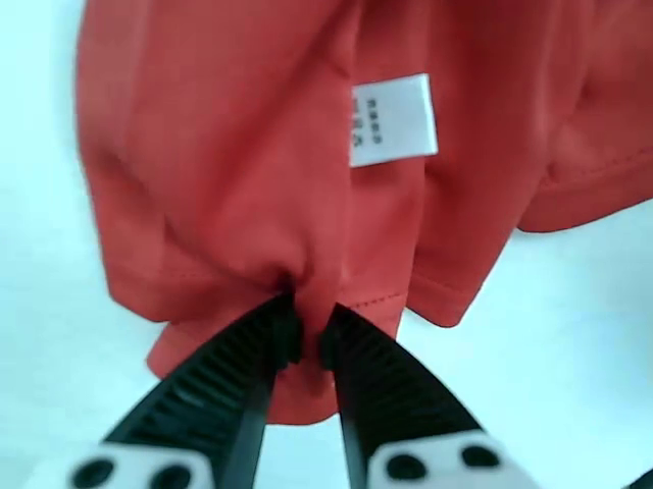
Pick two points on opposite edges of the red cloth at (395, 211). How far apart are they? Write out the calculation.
Physical span ≈ 16.1 cm
Endpoints: (95, 211), (609, 211)
Span in the image = 609 - 95 = 514 px
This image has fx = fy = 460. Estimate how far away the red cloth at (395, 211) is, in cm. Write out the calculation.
Depth = focal length · physical span / span in the image = 460 · 16.1 / 514 = 14.4 cm
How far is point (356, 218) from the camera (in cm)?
13.9
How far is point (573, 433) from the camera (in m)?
0.201
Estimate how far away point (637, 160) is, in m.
0.140
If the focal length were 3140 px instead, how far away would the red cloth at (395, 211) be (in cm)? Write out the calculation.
Depth = focal length · physical span / span in the image = 3140 · 16.1 / 514 = 98.4 cm
